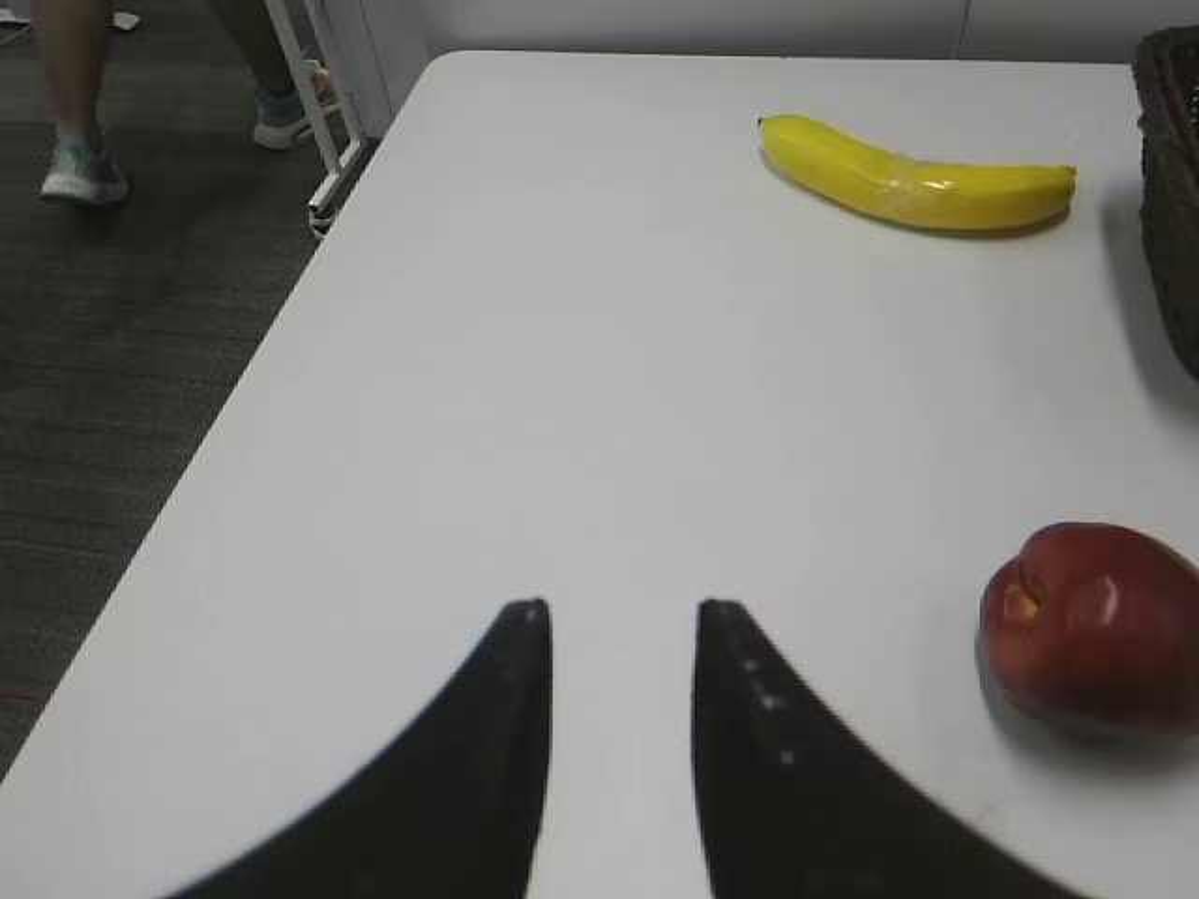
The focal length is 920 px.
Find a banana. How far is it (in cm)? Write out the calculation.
Location: (920, 175)
Endpoints: (762, 155), (1066, 211)
Span in the image = sqrt((1066 - 762)^2 + (211 - 155)^2) = 309 px
Physical span: about 15.9 cm
Depth = focal length * physical span / span in the image = 920 * 15.9 / 309 = 47.3 cm
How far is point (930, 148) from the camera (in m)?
0.530
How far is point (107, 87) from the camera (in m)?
2.075
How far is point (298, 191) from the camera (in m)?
1.747
